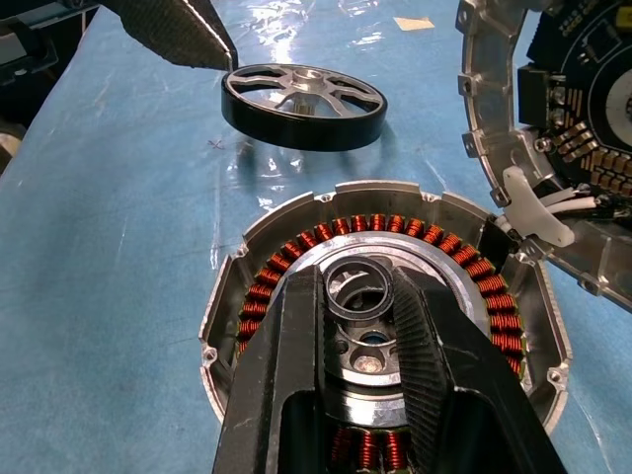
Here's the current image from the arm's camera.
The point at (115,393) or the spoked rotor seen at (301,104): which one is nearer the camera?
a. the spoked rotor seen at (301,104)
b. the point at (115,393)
b
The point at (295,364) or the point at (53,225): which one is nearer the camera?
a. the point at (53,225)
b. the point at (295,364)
b
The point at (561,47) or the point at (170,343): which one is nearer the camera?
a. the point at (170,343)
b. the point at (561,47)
b
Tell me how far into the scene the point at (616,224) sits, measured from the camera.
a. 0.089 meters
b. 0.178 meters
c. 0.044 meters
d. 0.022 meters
a
